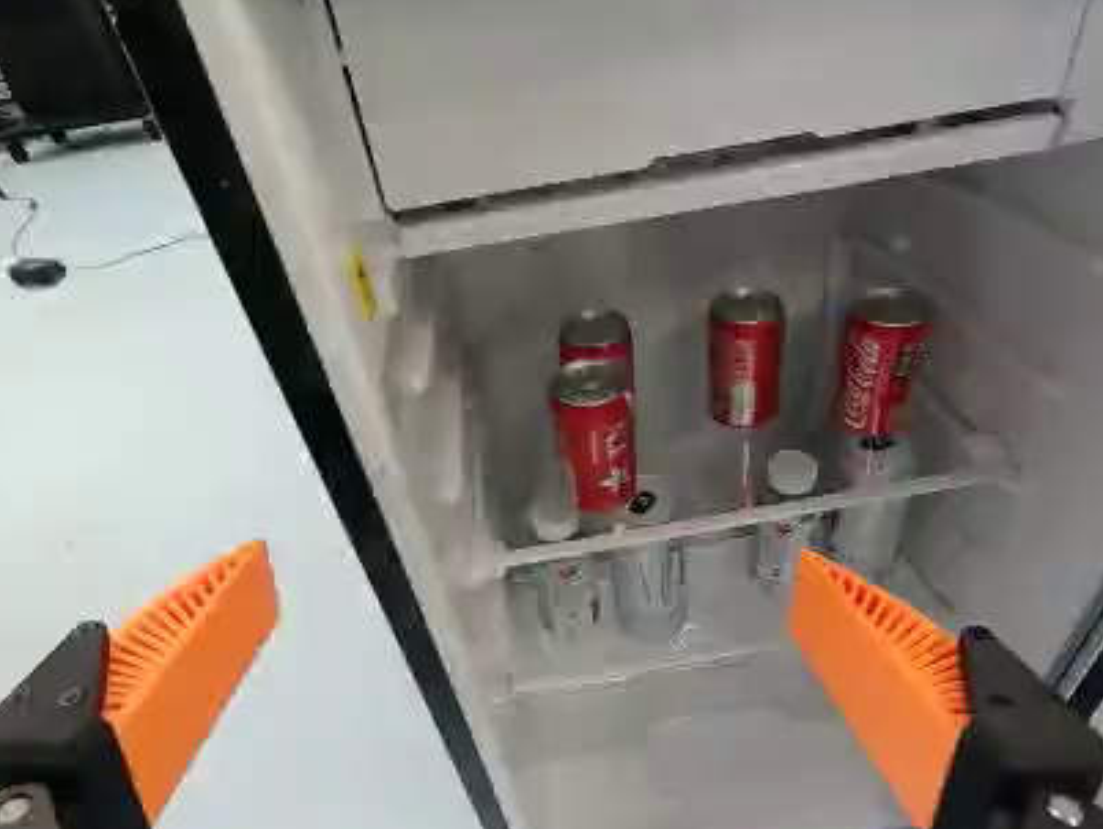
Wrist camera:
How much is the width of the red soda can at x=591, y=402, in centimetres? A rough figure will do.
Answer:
5cm, roughly.
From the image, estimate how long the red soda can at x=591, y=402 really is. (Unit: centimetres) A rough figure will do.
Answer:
Looks like 11cm.
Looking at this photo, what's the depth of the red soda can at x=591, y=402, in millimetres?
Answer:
It's 435mm away.
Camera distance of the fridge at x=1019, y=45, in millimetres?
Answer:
It's about 294mm away.
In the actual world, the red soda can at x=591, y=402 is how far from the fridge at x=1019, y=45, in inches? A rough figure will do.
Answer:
Close to 11in.
